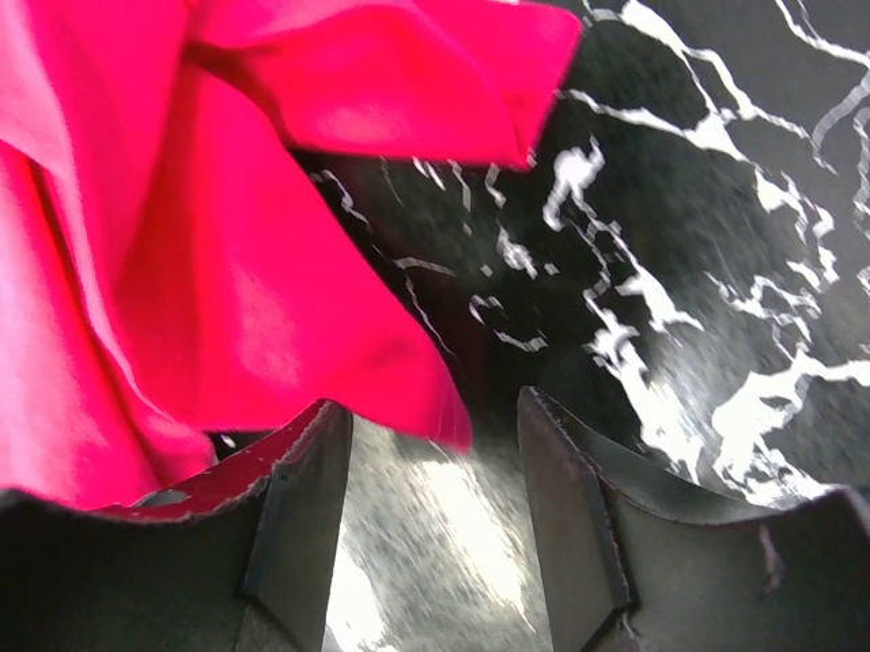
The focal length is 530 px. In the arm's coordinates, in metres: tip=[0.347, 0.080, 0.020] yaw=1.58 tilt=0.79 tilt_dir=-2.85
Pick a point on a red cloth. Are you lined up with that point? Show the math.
Red cloth: pixel (188, 295)
Spot straight below the gripper: (434, 401)
Offset right in the image ≈ -0.056 m
Offset up in the image ≈ 0.031 m
Image right, in the arm's axes = (cos(yaw), sin(yaw)) = (cos(1.58), sin(1.58)) = (-0.009, 1.000)
Image up, in the arm's axes = (-sin(yaw), cos(yaw)) = (-1.000, -0.009)
Move = offset right · image right + offset up · image up = -0.056 · (-0.009, 1.000) + 0.031 · (-1.000, -0.009) = (-0.030, -0.056) m
Target = tip + move = (0.347, 0.080) + (-0.030, -0.056) = (0.317, 0.024) m
Distance to move = √((-0.030)² + (-0.056)²) = 0.064 m
Lined up (within 0.02 m)? 0.064 ≥ 0.02, so no
